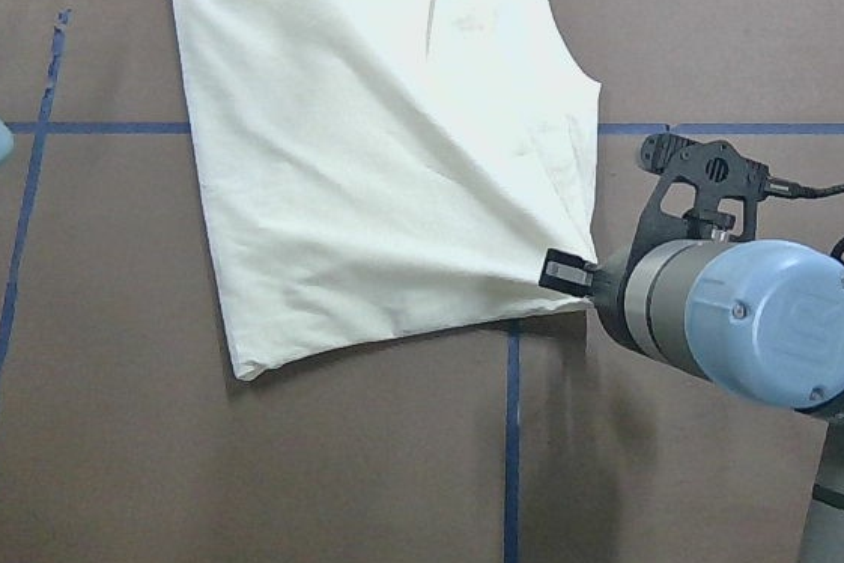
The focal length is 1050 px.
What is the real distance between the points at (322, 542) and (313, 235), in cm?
23.3
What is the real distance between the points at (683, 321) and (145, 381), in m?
0.480
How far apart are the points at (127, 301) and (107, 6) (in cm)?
28.0
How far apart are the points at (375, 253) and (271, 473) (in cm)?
18.3
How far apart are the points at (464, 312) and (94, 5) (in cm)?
44.4
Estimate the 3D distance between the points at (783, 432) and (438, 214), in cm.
32.1
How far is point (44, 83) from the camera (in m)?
0.906
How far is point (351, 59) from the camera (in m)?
0.900
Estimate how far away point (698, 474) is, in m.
0.796
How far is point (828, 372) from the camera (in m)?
0.486
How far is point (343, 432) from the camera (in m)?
0.808
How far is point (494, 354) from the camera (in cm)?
82.6
